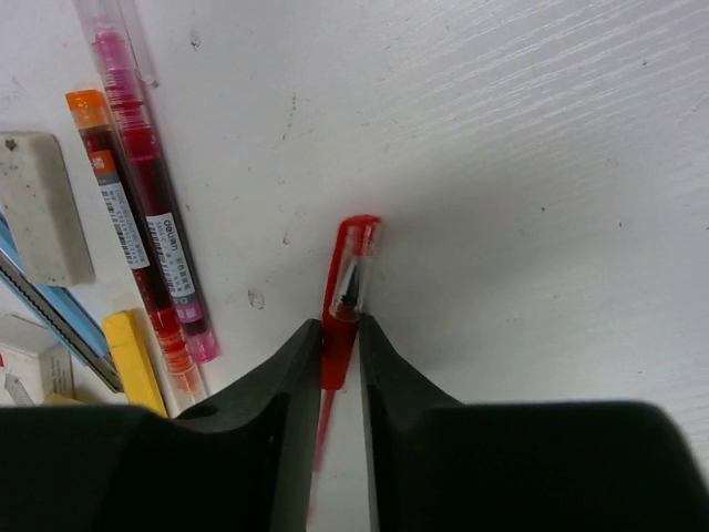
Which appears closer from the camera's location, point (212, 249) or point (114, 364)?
point (212, 249)

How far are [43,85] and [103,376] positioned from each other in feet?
0.376

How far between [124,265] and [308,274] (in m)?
0.074

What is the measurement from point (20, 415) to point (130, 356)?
6.04 inches

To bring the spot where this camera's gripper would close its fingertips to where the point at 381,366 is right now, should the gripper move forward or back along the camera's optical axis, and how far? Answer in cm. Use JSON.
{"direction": "back", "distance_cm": 5.2}

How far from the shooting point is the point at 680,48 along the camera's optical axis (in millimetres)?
101

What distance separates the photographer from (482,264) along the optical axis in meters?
0.133

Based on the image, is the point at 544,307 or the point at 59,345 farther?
the point at 59,345

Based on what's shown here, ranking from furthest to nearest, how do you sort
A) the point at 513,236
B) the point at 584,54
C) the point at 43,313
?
the point at 43,313 → the point at 513,236 → the point at 584,54

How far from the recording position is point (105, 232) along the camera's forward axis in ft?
0.523

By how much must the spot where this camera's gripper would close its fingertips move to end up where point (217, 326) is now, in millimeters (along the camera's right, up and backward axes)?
(-47, -2, -17)

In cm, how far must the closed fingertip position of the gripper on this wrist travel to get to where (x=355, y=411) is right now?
4.0

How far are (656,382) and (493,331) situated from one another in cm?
5.3

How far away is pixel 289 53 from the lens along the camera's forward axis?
120 millimetres

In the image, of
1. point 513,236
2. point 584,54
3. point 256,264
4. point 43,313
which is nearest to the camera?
point 584,54

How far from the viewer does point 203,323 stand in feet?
0.531

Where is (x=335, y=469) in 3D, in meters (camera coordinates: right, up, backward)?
(-0.009, -0.085, -0.185)

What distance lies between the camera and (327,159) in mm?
129

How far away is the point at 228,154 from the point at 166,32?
3.7cm

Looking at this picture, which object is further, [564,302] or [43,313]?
[43,313]

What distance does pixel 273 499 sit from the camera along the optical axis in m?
0.063

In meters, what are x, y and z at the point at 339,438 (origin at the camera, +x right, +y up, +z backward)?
(-0.007, -0.068, -0.176)

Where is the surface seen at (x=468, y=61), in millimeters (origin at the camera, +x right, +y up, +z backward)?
(28, 53, -111)

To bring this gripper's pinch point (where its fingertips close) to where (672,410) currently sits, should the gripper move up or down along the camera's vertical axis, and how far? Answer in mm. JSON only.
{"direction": "down", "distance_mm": 26}

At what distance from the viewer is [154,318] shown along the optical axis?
162mm

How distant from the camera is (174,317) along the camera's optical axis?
0.164 m

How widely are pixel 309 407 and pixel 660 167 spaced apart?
0.353 feet
